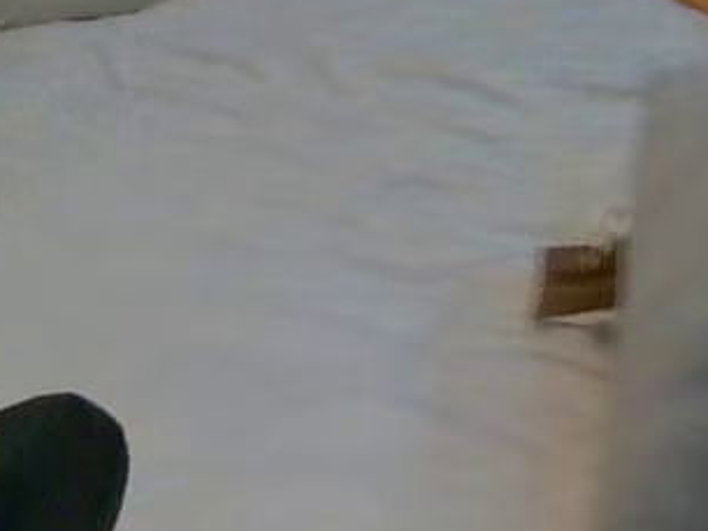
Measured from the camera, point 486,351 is 41 cm away.
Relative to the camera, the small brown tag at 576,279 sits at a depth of 42 cm.
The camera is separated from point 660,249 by 32 cm.
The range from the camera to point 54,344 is 46 cm.
